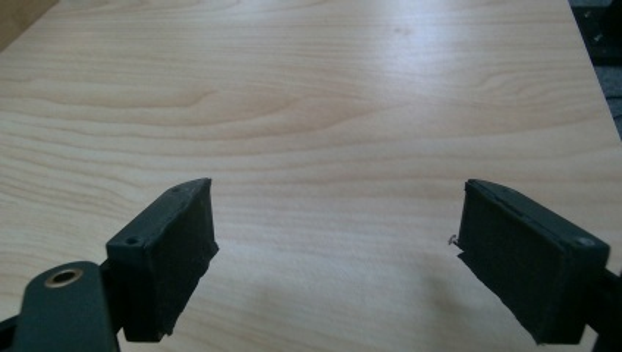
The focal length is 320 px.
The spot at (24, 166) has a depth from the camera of 17.2 cm.
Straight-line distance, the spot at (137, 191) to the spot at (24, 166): 7.5 cm.
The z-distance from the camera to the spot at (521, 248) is 7.1 cm.
